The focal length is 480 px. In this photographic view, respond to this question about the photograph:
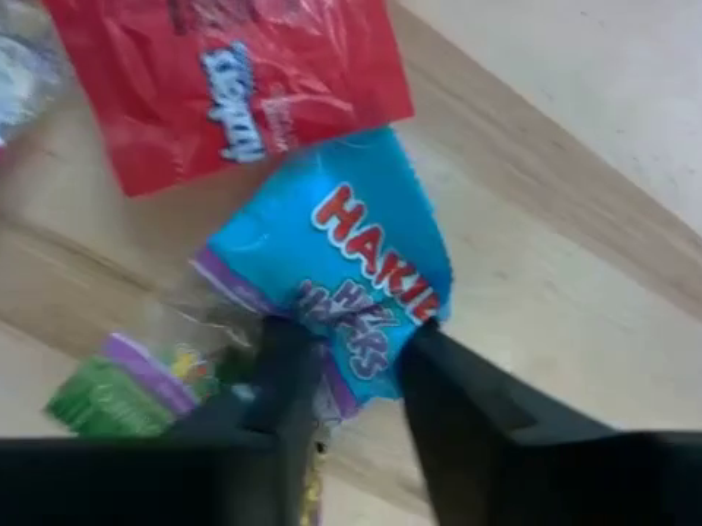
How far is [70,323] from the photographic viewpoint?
0.307 feet

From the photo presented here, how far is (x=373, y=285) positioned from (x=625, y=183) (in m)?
0.06

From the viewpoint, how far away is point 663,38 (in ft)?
0.32

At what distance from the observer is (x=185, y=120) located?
0.08m

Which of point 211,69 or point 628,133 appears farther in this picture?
point 628,133

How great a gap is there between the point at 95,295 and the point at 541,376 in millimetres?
101

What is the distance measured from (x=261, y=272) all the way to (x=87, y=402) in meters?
0.04

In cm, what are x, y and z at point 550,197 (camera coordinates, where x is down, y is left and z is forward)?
(-1.4, -4.2, 10.4)

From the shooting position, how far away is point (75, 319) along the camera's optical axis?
3.68 inches

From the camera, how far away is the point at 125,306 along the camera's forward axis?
0.310ft

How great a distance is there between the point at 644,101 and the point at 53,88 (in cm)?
11.6

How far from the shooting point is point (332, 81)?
3.25 inches

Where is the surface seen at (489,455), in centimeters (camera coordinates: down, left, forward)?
(2.6, -1.8, 6.5)

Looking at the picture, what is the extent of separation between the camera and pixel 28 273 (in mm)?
90

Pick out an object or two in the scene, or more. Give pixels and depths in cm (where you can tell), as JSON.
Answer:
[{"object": "red packet", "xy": [228, 73], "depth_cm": 8.0}, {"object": "blue candy packet", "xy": [345, 249], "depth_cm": 8.9}, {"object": "green-and-clear wrapper", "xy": [135, 386]}]

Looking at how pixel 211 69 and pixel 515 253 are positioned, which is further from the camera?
pixel 515 253

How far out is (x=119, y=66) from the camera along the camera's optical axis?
0.08 m

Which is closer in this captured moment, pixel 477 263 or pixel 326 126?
pixel 326 126
